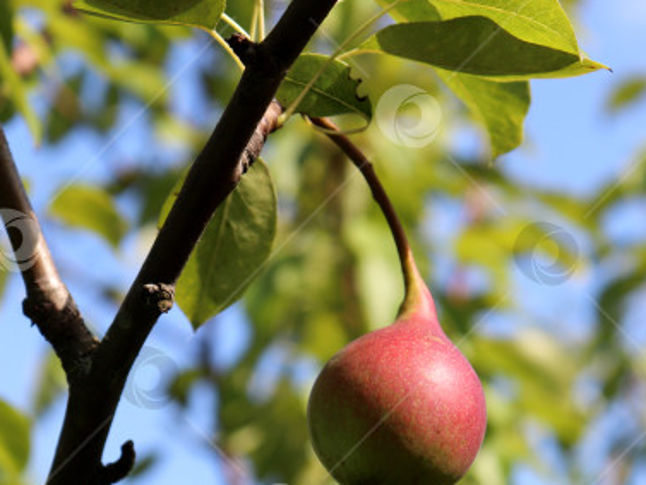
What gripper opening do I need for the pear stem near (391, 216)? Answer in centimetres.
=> 0.3 cm
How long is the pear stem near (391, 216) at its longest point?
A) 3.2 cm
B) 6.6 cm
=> B
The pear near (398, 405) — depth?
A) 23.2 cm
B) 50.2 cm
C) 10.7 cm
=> B
